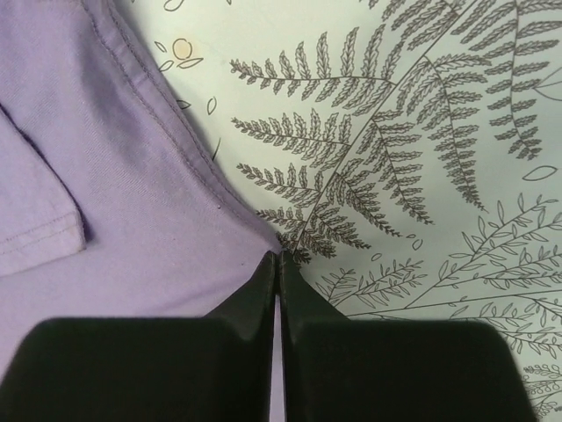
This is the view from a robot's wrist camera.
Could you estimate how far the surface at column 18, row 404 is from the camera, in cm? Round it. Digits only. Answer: 3
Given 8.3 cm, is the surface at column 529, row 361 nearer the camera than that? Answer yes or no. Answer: no
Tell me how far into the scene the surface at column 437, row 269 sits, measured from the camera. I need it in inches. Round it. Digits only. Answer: 5
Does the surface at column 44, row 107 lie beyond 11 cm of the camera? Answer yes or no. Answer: yes
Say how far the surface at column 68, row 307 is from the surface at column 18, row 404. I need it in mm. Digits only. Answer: 207
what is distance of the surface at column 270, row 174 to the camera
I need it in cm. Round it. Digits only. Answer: 14
